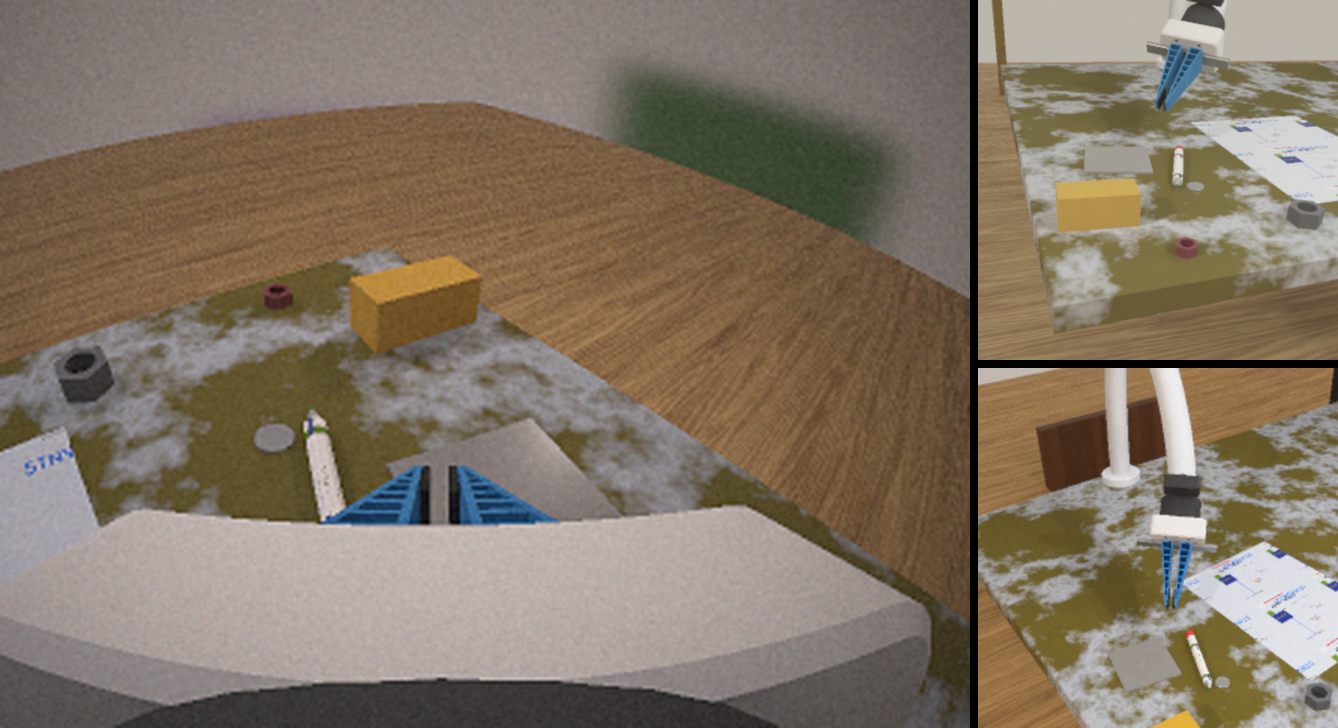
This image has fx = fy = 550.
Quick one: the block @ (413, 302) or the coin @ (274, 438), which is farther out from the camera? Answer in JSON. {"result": "block"}
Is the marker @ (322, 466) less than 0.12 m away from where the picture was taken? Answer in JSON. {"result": false}
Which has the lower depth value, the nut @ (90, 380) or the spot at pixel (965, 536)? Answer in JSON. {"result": "nut @ (90, 380)"}
